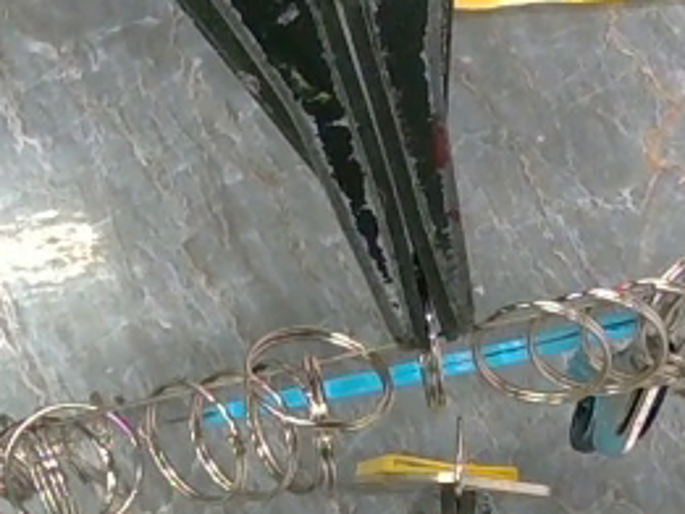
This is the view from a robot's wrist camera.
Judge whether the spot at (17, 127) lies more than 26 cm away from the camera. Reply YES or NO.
YES
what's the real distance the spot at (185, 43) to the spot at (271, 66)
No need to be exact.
25 cm
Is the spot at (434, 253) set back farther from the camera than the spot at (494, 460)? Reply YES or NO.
NO
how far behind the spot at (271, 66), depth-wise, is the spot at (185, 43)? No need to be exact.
24 cm
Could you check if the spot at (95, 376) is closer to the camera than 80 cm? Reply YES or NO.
YES
